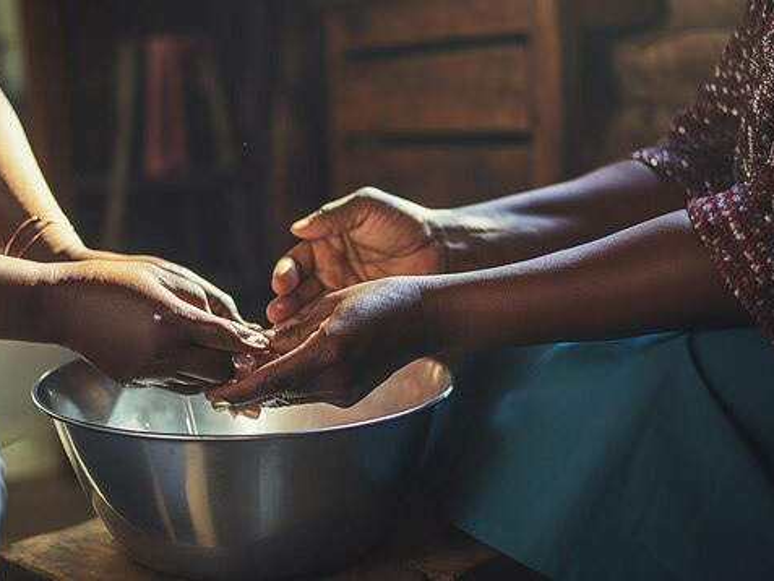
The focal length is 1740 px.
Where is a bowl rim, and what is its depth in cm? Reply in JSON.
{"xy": [227, 435], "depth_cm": 130.6}
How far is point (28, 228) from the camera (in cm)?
156.7
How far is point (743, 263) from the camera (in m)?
1.34
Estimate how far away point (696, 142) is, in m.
1.66
